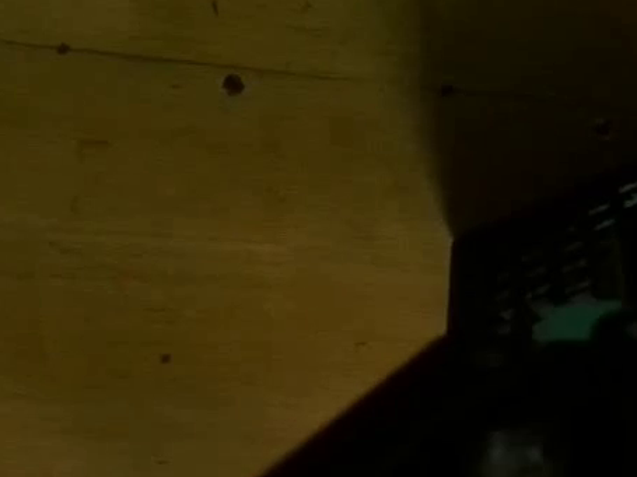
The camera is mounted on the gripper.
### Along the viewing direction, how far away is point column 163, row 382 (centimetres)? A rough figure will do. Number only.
50

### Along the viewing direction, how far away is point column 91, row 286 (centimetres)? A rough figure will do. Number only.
49

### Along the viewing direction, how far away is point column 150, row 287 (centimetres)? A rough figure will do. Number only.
49

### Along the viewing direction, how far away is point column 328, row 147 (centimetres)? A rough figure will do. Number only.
45

